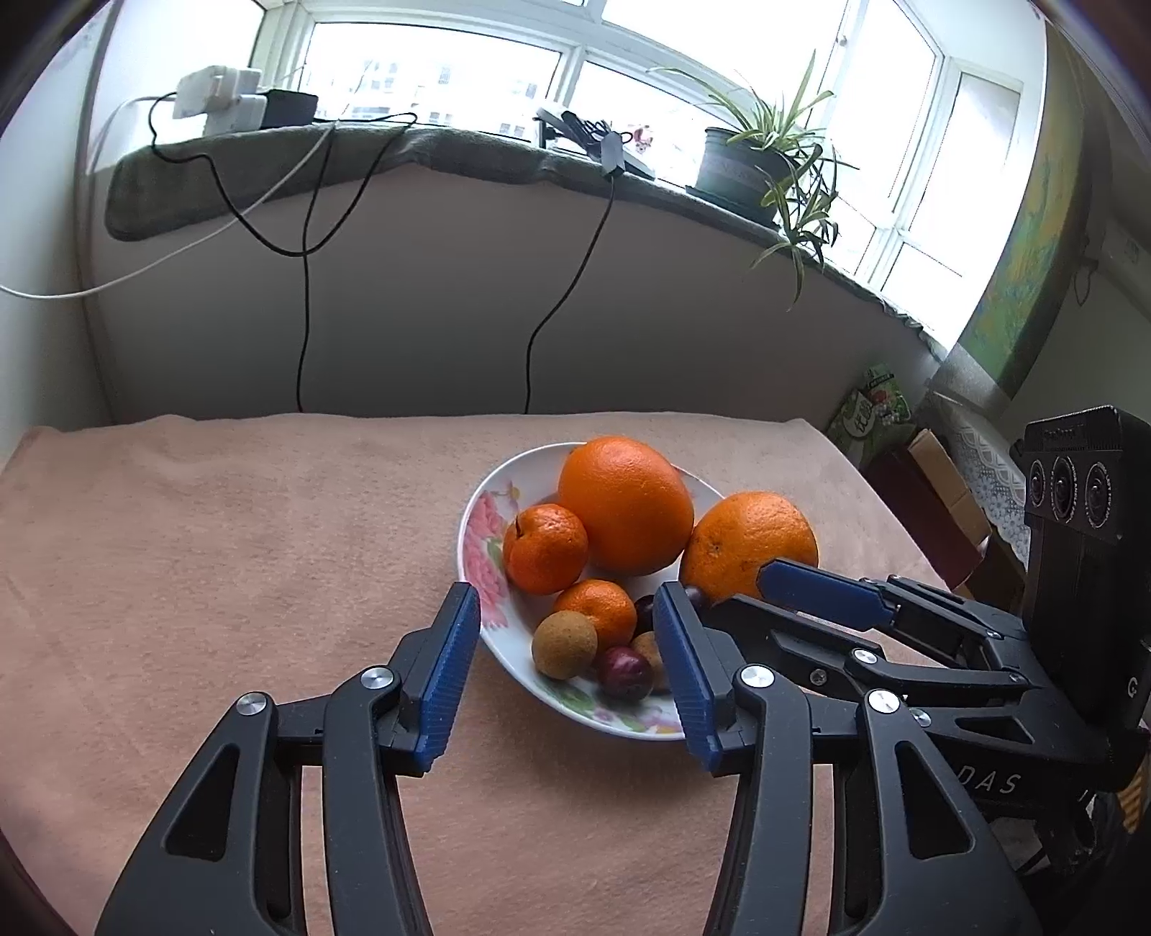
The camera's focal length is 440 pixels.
1. The yellow-brown small fruit near (565, 641) width? (in m) Reply in plain English.
The yellow-brown small fruit near (565, 641) has a width of 0.025 m.
2. Depth-wise, which is further back, the dark purple small fruit near (625, 674) or the plate near (525, 479)? Reply in plain English.
In this photo, of the dark purple small fruit near (625, 674) and the plate near (525, 479), the more distant one is the plate.
